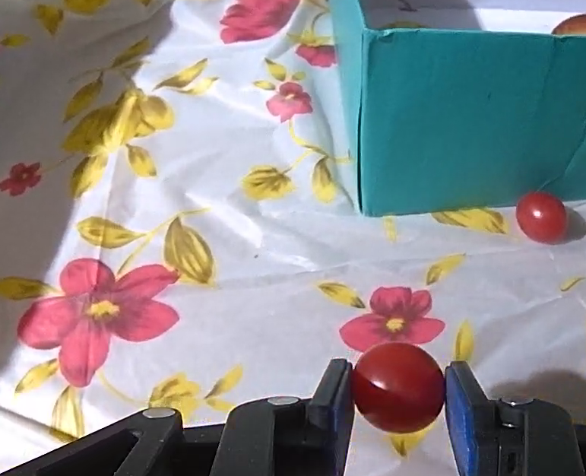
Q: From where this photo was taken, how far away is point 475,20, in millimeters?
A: I'd estimate 395 mm.
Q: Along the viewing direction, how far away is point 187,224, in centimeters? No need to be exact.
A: The camera is 29 cm from point 187,224.
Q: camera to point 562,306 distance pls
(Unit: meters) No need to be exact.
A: Its depth is about 0.24 m.
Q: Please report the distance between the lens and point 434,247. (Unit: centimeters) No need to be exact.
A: Depth: 27 cm.
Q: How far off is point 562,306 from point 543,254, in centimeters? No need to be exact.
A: About 3 cm.
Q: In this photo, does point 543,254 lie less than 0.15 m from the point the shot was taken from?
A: No
